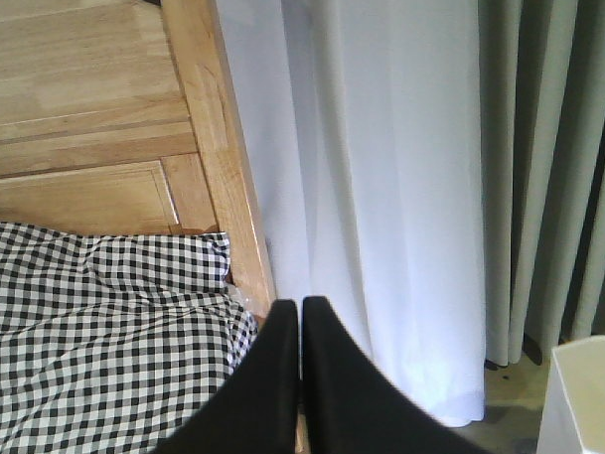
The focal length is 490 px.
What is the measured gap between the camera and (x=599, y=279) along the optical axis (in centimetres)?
109.5

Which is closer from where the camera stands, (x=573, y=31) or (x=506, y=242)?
(x=573, y=31)

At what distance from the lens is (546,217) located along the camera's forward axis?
3.568 feet

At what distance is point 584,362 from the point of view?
66.7cm

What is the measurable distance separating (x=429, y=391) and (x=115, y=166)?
771 mm

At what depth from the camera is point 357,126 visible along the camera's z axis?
803mm

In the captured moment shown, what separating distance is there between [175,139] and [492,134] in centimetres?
58.6

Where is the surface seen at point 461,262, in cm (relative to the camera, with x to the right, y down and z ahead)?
(29.8, 6.7, 93.7)

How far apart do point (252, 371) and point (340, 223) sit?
82.9 centimetres

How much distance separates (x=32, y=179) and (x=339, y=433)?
0.87 m

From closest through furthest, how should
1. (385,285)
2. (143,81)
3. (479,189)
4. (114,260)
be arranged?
(143,81) → (114,260) → (479,189) → (385,285)

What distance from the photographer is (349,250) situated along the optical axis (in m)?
0.92

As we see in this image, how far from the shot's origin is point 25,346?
0.68 meters

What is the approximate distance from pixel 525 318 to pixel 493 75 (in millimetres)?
586

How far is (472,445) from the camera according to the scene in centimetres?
6.9

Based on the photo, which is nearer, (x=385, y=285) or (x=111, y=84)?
(x=111, y=84)

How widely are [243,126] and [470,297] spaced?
0.54 m

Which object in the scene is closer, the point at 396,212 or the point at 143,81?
the point at 143,81

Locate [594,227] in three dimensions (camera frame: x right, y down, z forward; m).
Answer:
(0.595, -0.001, 1.027)

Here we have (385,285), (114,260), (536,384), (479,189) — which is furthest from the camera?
(536,384)

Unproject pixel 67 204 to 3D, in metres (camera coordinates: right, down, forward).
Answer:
(-0.395, -0.039, 0.826)

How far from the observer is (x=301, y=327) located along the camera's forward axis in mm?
104

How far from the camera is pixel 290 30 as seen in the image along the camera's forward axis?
80.9 cm
